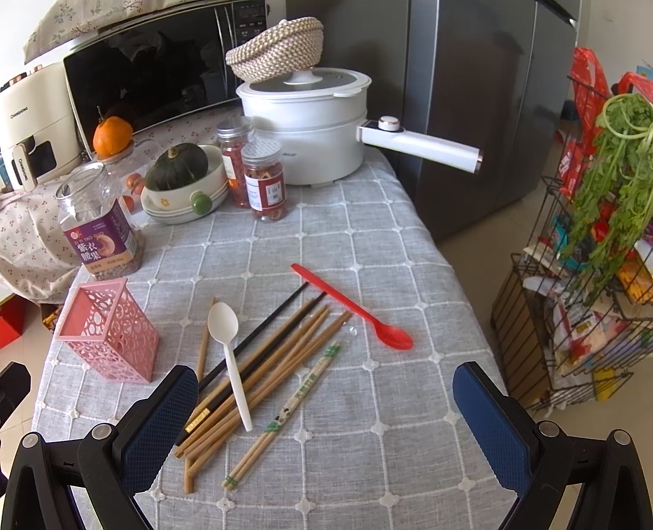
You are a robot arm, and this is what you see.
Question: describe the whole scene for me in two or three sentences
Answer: a table with a grey checked cloth holds a pile of chopsticks, two spoons, a pink openwork holder, some jars and a white pot with a long handle. behind it are a dark-fronted microwave and a grey fridge, and a wire rack with leafy greens and packages stands on the right. two dark gripper fingers with blue pads reach in from the bottom.

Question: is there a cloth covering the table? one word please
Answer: yes

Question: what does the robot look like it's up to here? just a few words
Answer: probably tidying up utensils

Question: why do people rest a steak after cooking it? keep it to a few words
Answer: so it keeps its juices

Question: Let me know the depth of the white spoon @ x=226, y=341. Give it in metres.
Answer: 0.319 m.

